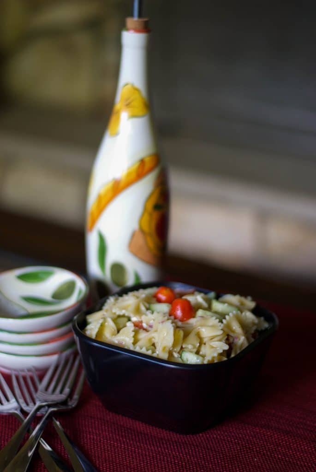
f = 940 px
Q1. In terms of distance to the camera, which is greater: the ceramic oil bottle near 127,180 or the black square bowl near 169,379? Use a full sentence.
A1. Of the ceramic oil bottle near 127,180 and the black square bowl near 169,379, the more distant from the viewpoint is the ceramic oil bottle.

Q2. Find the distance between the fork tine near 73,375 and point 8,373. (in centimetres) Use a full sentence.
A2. Between the fork tine near 73,375 and point 8,373, the distance is 6cm.

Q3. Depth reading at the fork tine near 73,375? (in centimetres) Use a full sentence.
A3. Looking through the camera, the fork tine near 73,375 is about 82cm away.

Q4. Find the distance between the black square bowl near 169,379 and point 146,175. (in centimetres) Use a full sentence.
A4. A straight line from the black square bowl near 169,379 to point 146,175 would be 24cm long.

